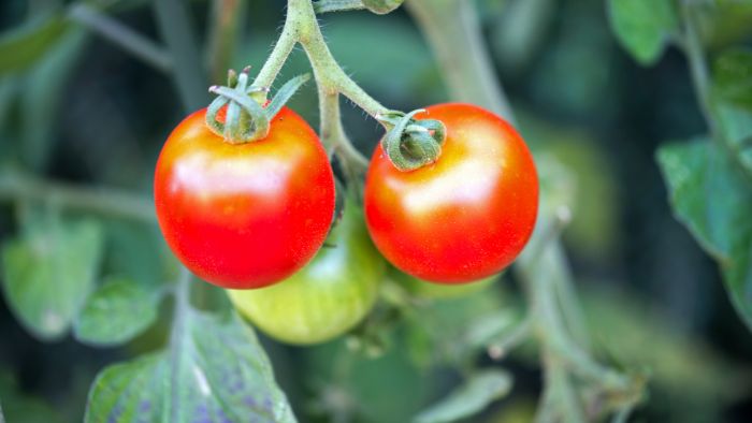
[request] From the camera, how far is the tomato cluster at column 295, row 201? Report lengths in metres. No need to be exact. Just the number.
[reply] 0.24
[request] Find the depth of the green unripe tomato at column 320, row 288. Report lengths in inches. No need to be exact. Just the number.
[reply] 12
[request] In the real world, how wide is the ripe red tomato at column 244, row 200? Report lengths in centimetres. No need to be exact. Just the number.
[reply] 3
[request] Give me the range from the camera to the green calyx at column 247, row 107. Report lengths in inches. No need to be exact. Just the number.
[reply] 9
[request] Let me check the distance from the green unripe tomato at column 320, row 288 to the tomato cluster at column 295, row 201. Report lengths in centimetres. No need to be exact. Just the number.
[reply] 5
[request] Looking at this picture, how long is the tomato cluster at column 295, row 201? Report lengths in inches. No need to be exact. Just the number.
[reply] 3
